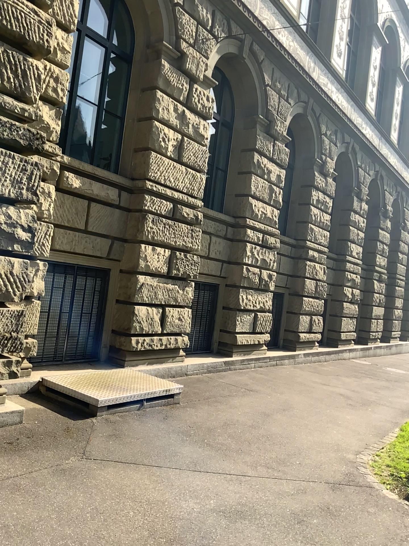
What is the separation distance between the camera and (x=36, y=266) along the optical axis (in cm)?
475

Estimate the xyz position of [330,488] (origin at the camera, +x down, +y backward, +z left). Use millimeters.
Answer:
(1873, -3844, -1071)

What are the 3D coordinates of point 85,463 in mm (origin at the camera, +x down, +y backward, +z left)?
(1642, -3809, 995)

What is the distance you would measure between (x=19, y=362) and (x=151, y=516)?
234cm

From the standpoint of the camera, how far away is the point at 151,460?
4000 millimetres

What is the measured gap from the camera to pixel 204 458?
419 cm

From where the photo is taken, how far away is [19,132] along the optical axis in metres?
4.50

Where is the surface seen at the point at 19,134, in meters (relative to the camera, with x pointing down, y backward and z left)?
(-1.31, -4.49, 1.83)

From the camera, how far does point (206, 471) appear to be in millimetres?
3957

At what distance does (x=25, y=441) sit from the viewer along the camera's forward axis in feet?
13.3

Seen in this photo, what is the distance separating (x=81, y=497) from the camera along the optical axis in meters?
3.27

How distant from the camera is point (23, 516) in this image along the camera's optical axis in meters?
2.93

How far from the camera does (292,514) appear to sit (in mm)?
3389

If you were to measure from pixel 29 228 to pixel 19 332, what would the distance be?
1.08 m
